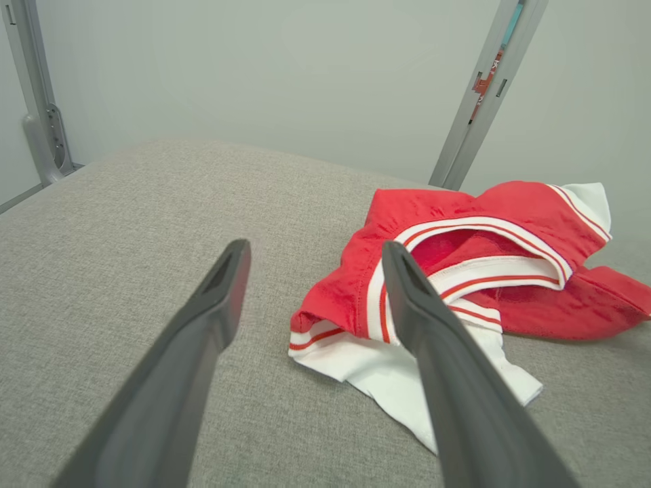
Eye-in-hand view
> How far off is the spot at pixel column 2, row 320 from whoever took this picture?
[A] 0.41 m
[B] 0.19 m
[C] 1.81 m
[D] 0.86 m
[B]
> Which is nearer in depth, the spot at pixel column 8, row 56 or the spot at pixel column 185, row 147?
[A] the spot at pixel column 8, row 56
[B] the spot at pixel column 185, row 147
[B]
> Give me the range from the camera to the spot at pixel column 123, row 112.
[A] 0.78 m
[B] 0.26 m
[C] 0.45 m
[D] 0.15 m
[A]
